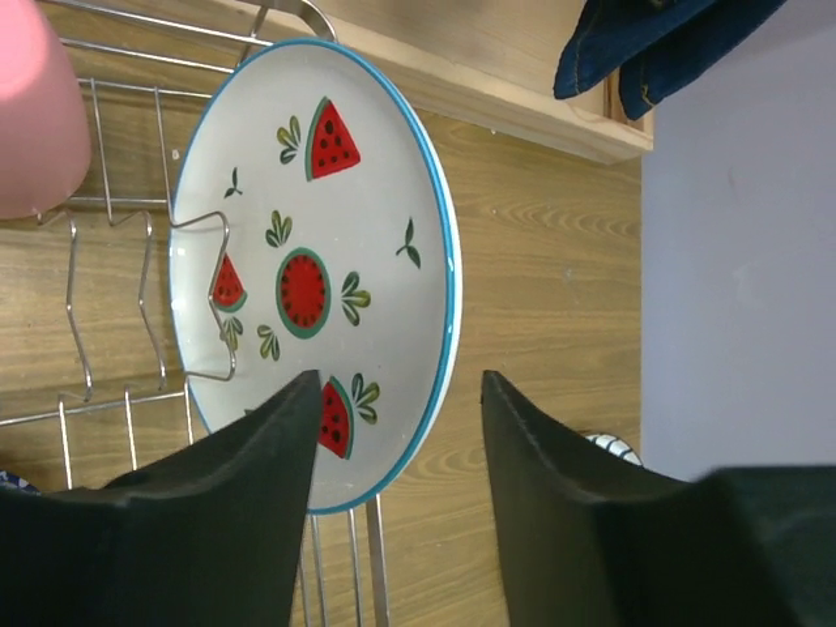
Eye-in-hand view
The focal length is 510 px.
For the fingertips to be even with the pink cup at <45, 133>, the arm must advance 93 mm.
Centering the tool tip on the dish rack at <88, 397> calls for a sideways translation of 179 mm to the left.
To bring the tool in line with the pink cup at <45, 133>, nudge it left.
